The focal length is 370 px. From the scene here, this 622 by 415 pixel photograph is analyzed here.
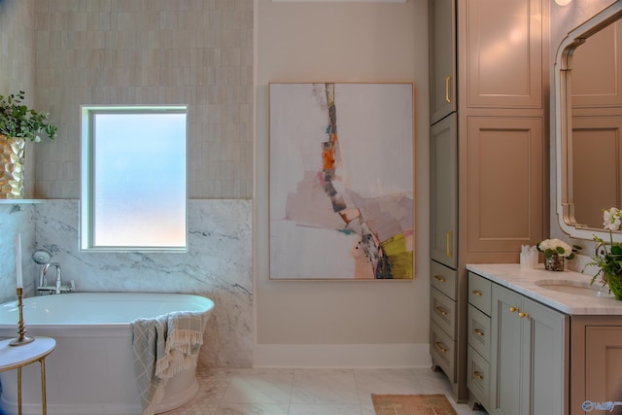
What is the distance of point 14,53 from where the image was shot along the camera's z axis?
8.79ft

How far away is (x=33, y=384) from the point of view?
2.12m

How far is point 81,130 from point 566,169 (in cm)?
331

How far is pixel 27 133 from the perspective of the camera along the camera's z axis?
2.54m

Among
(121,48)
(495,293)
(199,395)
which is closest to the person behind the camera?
(495,293)

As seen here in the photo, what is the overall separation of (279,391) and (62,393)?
1278mm

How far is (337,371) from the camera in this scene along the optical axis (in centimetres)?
271

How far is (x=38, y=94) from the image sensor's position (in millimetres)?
2830

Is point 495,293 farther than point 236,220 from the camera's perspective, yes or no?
No

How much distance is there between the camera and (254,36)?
2.79 metres

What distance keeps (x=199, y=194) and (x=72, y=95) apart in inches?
48.9

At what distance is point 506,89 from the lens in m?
2.22

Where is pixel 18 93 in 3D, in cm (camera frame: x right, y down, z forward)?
(-214, -83, 270)

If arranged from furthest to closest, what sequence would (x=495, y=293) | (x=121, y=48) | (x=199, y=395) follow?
(x=121, y=48), (x=199, y=395), (x=495, y=293)

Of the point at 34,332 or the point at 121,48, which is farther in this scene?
the point at 121,48

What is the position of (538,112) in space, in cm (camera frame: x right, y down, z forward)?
(138, -58, 222)

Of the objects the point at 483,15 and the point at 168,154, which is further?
the point at 168,154

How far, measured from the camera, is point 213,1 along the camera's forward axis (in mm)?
2775

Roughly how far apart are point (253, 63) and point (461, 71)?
148 cm

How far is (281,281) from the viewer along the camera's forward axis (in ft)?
9.18

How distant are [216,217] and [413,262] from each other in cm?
152

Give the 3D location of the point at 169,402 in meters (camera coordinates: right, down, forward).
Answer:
(-0.86, 1.19, 2.23)

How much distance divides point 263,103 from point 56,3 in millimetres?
1764
